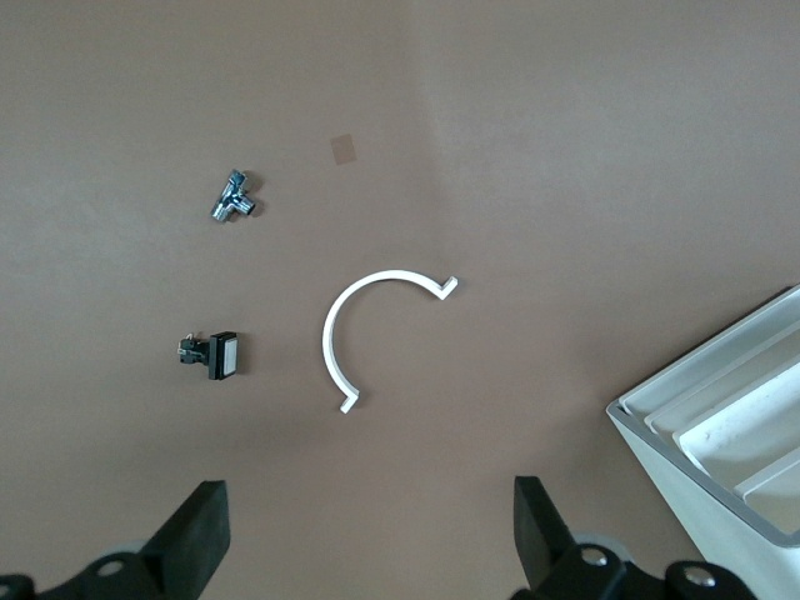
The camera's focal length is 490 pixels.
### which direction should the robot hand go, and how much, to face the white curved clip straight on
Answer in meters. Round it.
0.01 m right and 0.06 m up.

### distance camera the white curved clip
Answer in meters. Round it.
0.55 m.

